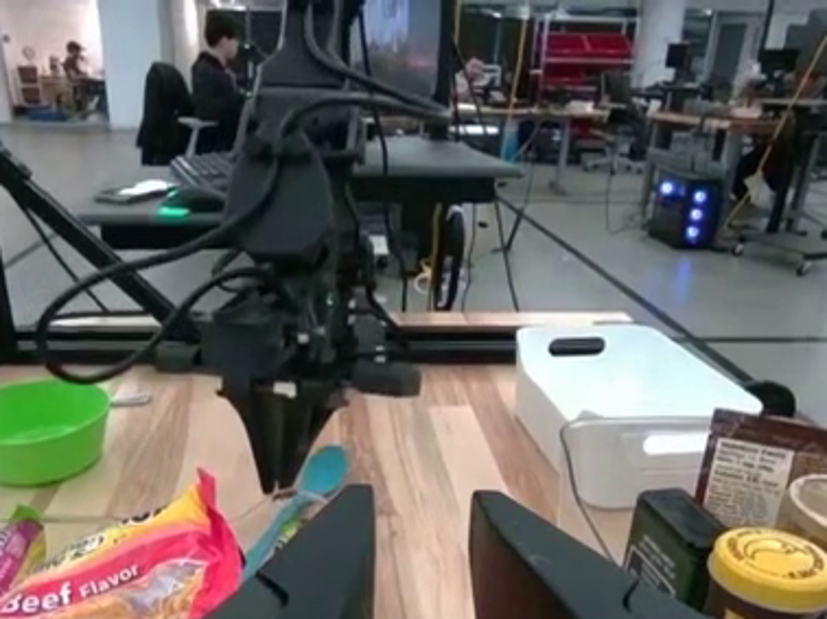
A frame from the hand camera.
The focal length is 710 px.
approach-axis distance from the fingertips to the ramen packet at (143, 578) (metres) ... 0.140
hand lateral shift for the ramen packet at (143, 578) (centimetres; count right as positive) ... -9.6
